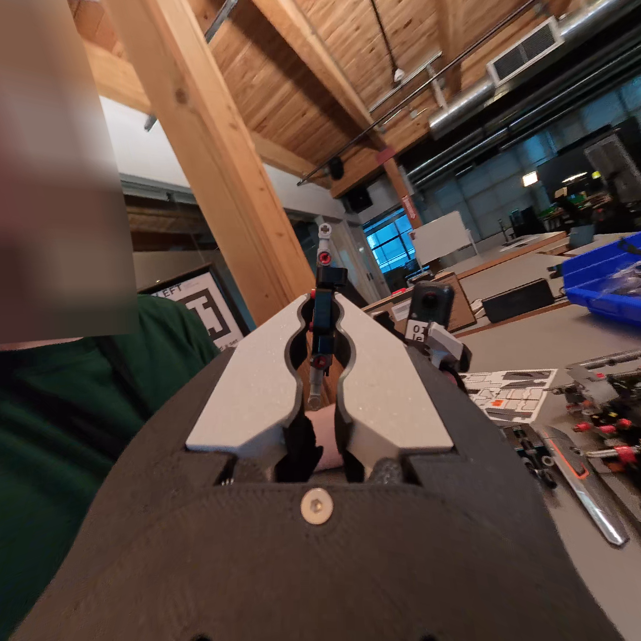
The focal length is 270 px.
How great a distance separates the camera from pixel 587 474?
0.21m

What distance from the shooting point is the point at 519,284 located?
2.964 feet

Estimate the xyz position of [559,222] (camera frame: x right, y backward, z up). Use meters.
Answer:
(3.908, -4.399, 1.597)

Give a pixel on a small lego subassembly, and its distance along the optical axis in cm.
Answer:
(322, 312), 12.7 cm

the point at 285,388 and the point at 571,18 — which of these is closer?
the point at 285,388

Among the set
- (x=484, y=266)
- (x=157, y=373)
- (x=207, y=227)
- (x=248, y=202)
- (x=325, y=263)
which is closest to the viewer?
(x=325, y=263)

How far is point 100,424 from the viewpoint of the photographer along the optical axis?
0.897ft

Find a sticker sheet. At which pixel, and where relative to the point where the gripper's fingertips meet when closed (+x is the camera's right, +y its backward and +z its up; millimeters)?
(509, 392), offset (257, -214, -112)

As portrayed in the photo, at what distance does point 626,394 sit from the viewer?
22.9 cm

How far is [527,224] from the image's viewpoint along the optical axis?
496.8 cm

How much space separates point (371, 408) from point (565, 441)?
0.28 meters

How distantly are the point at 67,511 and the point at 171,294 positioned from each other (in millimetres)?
634

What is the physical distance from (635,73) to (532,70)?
2.74 metres

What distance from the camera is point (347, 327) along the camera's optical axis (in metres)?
0.10

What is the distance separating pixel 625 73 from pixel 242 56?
20.222ft

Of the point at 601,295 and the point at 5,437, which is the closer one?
the point at 5,437

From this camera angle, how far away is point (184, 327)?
41.7 cm

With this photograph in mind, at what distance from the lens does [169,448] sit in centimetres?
6.3

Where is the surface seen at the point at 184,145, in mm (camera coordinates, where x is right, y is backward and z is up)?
(-393, -777, 507)
